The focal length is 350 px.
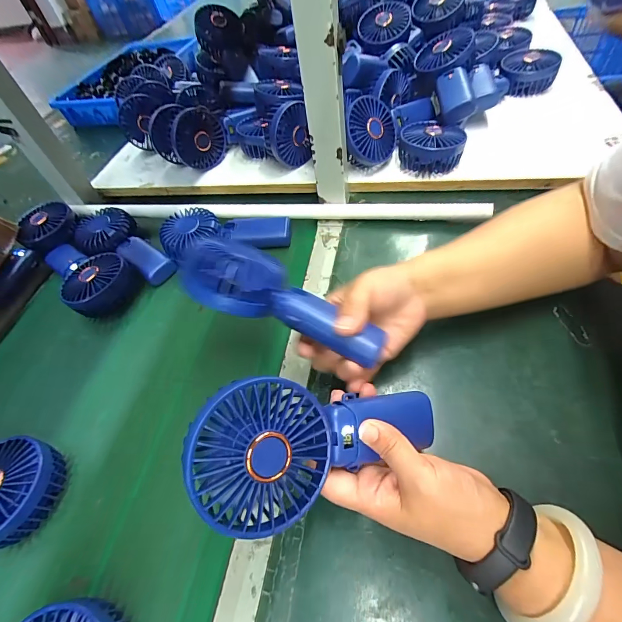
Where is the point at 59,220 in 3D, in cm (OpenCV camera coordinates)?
(-38.2, -13.7, 52.6)

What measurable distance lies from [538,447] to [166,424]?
345 millimetres

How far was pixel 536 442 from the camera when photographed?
295 mm

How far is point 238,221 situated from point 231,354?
0.202 metres

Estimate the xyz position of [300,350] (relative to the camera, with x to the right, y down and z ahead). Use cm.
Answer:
(-0.9, 3.2, 28.4)

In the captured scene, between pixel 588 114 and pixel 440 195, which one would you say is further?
pixel 588 114

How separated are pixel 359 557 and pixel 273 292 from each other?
213mm

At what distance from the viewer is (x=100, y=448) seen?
34.6 cm

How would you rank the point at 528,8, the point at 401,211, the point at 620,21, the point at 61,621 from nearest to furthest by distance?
the point at 61,621 < the point at 401,211 < the point at 620,21 < the point at 528,8

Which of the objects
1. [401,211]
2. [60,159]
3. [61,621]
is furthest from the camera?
[60,159]

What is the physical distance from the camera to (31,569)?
30.1 centimetres

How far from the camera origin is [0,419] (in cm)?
37.4

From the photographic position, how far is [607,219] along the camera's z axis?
0.943 feet

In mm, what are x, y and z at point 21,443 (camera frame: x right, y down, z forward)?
(-268, 123, 320)

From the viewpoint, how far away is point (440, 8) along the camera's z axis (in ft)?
1.973

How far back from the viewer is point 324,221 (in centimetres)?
49.1

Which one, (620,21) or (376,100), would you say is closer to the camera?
(376,100)

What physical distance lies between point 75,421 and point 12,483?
0.252 ft

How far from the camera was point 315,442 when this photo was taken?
8.60 inches

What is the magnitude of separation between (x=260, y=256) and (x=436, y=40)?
49.5 centimetres

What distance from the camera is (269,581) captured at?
0.257 m

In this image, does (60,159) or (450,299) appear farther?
(60,159)

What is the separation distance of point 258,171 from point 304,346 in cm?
37.7
